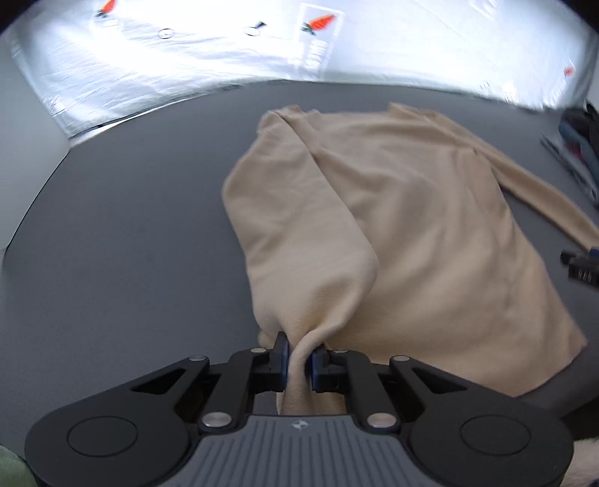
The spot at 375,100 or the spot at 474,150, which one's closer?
The spot at 474,150.
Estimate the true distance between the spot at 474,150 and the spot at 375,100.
234 mm.
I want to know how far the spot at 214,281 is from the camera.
267 mm.
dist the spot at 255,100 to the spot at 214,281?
426 mm.
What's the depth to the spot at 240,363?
92 mm.
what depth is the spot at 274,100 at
484 mm.
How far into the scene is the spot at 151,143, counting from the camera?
436 mm.
